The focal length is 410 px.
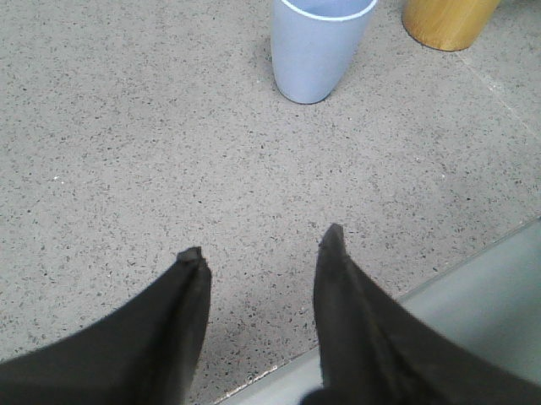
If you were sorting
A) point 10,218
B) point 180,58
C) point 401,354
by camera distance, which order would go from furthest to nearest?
point 180,58, point 10,218, point 401,354

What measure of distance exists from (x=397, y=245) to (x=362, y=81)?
167 mm

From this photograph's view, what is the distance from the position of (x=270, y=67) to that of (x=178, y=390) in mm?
348

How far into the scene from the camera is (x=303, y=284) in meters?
0.30

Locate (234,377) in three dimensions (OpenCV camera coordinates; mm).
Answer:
(-24, 125, 268)

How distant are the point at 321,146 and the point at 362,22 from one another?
10.7 cm

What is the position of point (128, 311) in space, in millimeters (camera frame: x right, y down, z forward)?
(-28, 25, 82)

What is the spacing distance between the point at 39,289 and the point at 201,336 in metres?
0.22

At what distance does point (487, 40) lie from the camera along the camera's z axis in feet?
1.45

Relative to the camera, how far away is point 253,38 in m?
0.42

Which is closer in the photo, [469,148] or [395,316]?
[395,316]

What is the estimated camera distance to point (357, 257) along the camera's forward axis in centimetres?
31.4

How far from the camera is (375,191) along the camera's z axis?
0.34m

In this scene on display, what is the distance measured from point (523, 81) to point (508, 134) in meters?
0.07

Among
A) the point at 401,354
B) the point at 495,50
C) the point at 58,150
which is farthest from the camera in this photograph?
the point at 495,50

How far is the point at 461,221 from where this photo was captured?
0.34 m

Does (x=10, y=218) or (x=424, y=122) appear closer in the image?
(x=10, y=218)

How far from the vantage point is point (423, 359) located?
69 mm

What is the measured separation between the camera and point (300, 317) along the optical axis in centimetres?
28.9

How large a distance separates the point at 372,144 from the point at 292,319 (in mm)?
167

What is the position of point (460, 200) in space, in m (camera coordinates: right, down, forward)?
(0.156, 0.014, 0.345)

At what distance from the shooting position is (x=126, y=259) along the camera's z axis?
29.9 cm

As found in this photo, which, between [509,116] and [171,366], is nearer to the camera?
[171,366]
